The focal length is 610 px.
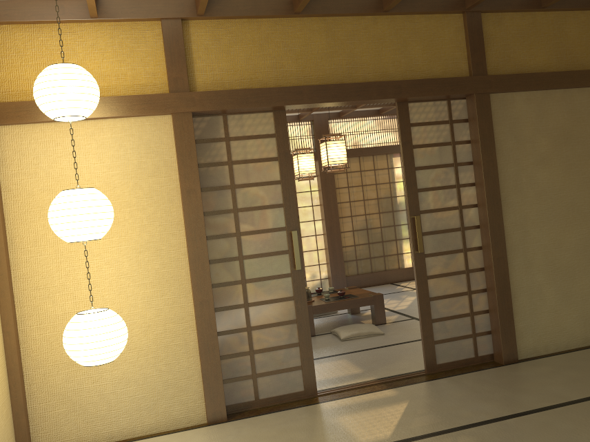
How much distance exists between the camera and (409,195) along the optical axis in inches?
195

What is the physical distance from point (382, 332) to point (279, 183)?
2610 millimetres

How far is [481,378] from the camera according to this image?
184 inches

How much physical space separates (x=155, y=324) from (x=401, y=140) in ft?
7.84

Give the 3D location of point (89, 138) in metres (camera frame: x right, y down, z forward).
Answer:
(-1.42, -0.57, 4.24)

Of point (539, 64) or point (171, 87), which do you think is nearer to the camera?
point (171, 87)

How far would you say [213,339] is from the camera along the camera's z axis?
4.39m

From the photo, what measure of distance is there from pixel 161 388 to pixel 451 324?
237cm

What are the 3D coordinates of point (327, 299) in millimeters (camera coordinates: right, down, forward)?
(386, 927, 7184)

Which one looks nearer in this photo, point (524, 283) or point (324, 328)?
point (524, 283)

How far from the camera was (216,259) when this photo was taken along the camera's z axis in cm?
458

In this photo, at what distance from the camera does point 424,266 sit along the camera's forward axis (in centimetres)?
499

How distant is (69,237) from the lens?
3.47m

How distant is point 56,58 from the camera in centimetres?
420

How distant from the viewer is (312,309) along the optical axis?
22.7 ft

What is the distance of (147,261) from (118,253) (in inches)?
8.0

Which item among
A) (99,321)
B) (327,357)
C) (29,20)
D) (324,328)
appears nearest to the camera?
(99,321)

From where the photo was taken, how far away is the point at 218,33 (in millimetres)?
4472

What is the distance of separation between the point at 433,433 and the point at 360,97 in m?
2.46

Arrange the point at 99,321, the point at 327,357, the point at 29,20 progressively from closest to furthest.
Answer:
the point at 99,321
the point at 29,20
the point at 327,357

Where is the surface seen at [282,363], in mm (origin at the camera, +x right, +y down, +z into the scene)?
(-92, 1097, 4701)

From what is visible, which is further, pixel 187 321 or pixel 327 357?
pixel 327 357

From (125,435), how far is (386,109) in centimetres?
725
